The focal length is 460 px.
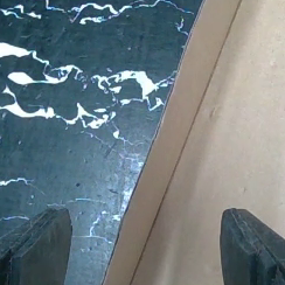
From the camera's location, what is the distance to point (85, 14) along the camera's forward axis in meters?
0.262

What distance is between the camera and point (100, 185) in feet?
0.816

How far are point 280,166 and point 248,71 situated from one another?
0.051 metres

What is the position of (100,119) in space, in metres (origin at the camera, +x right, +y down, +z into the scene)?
(-0.022, -0.012, 0.253)

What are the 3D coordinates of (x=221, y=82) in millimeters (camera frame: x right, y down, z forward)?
(41, -31, 238)

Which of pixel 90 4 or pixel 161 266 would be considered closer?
pixel 161 266

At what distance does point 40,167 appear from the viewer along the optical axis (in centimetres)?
25.8

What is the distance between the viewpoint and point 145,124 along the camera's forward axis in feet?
0.809

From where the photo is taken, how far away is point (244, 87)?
0.771ft

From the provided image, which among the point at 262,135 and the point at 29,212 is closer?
the point at 262,135

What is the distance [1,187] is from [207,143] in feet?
0.388

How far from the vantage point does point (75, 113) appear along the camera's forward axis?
0.842 feet

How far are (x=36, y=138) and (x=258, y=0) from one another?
140 mm

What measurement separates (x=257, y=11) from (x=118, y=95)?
85 mm

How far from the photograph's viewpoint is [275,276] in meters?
0.090

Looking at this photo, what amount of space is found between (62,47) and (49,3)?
0.090 ft

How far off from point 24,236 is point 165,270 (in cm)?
13.1

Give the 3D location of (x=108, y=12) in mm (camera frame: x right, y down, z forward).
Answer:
(-19, -72, 259)

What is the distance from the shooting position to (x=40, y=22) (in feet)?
0.878

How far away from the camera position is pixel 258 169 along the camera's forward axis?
0.229 metres

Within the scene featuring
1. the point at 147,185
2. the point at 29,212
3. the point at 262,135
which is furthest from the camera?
the point at 29,212

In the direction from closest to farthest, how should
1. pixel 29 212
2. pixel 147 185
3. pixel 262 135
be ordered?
pixel 147 185, pixel 262 135, pixel 29 212
